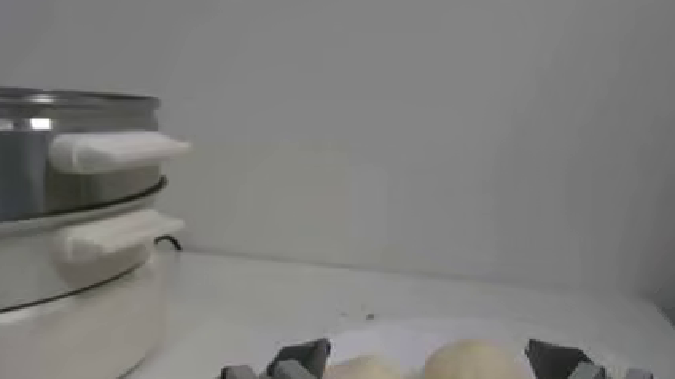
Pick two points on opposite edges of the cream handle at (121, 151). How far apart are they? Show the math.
Actual span ≈ 8.7 cm
Edges: (49, 155), (188, 148)
Span in the image = √((188 − 49)² + (155 − 148)²) = 139 px
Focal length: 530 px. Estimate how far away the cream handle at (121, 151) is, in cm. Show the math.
Distance = focal length × actual span / span in the image = 530 × 8.7 / 139 = 33.2 cm
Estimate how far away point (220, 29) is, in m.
0.68
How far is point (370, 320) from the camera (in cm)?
55.2
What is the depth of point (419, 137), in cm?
66.1
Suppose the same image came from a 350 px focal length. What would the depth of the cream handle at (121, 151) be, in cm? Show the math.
Distance = focal length × actual span / span in the image = 350 × 8.7 / 139 = 21.9 cm
